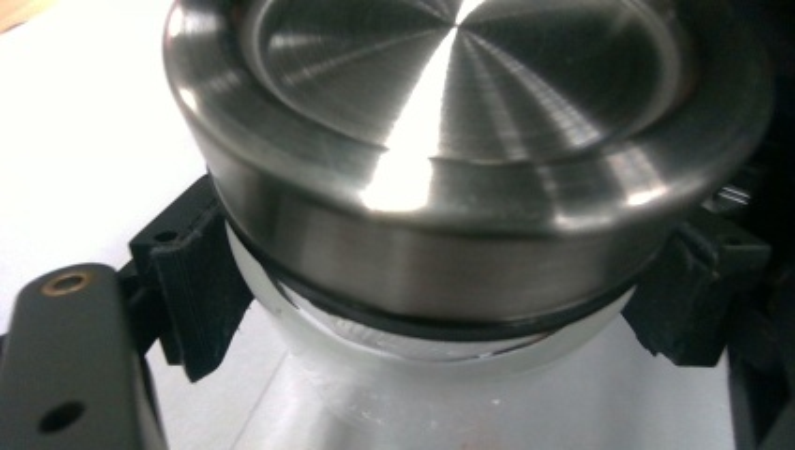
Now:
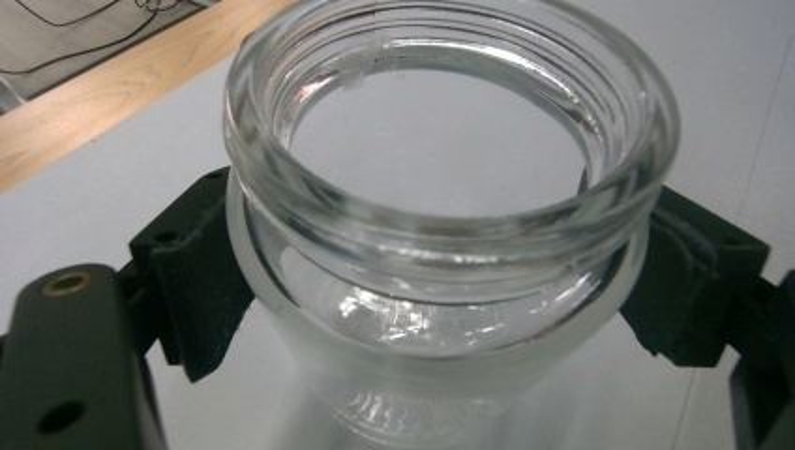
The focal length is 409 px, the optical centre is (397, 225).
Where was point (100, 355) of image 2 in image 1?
on the gripper
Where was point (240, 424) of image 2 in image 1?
out of view
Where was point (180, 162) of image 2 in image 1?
out of view
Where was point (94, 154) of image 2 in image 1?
out of view
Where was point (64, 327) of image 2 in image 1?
on the gripper
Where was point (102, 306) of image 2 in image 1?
on the gripper
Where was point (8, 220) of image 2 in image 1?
out of view
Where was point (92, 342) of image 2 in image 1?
on the gripper
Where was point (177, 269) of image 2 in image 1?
on the gripper
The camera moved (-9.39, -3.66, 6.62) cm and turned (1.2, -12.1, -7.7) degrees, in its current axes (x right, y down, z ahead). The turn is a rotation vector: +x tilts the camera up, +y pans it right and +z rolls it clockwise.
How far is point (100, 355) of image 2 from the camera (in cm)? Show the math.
Same point in image 1: it moves with the camera, so can't triangulate
Depth ≈ 5.4 cm
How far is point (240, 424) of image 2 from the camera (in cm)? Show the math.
Same point in image 1: out of view, so can't triangulate
Depth ≈ 14.1 cm
